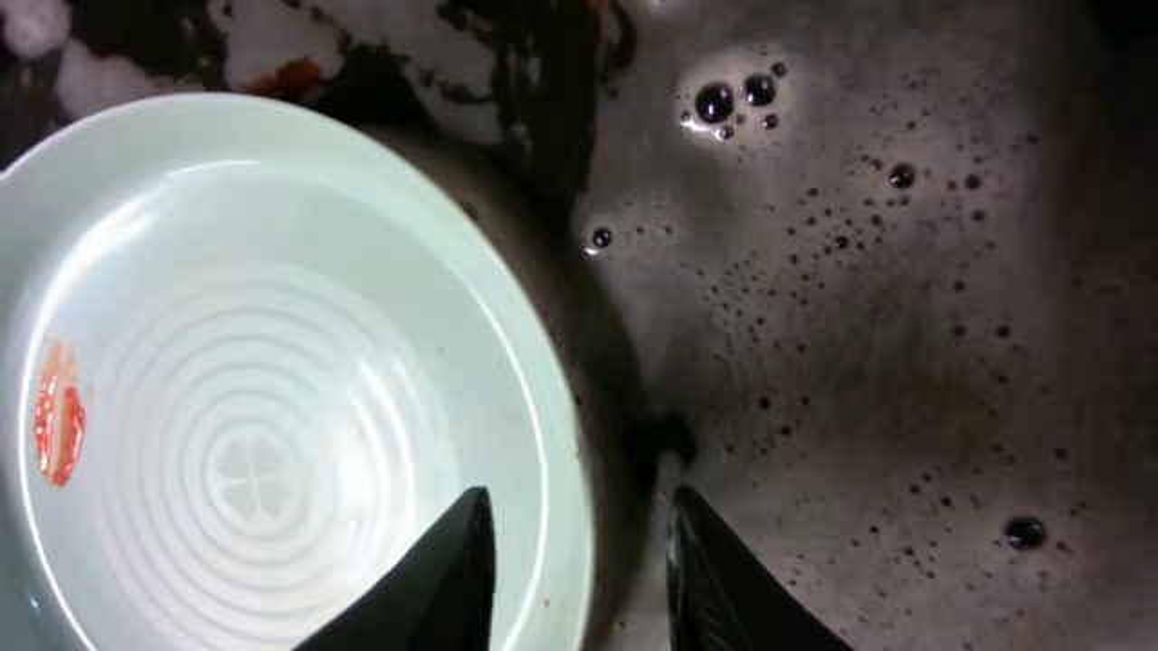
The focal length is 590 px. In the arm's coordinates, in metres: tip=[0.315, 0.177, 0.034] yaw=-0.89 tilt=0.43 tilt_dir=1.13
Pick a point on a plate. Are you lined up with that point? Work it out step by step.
Plate: pixel (274, 416)
Where the gripper would land: (606, 473)
Offset right in the image ≈ -0.084 m
Offset up in the image ≈ 0.009 m
Image right, in the arm's axes = (cos(yaw), sin(yaw)) = (cos(-0.89), sin(-0.89)) = (0.629, -0.777)
Image up, in the arm's axes = (-sin(yaw), cos(yaw)) = (0.777, 0.629)
Move = offset right * image right + offset up * image up = -0.084 * (0.629, -0.777) + 0.009 * (0.777, 0.629) = (-0.046, 0.071) m
Target = tip + move = (0.315, 0.177) + (-0.046, 0.071) = (0.269, 0.248) m
Length of the move = sqrt((-0.046)^2 + 0.071^2) = 0.085 m
Lined up (within 0.02 m)? 0.085 >= 0.02, so no
